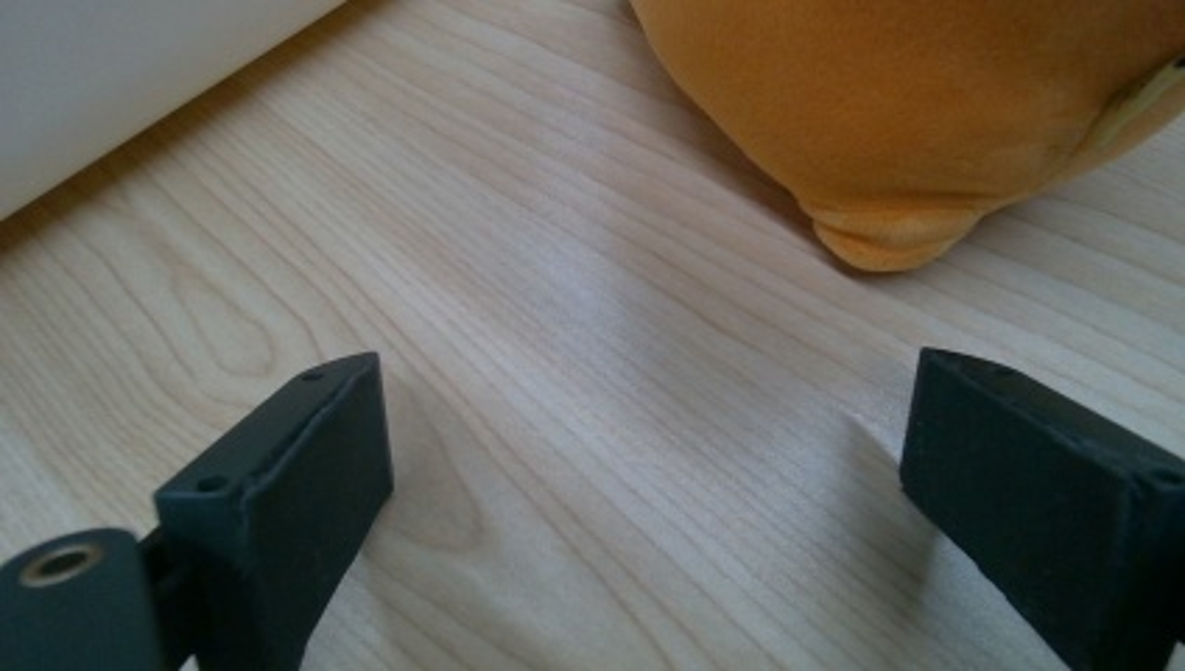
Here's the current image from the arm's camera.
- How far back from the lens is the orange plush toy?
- 0.087 m.
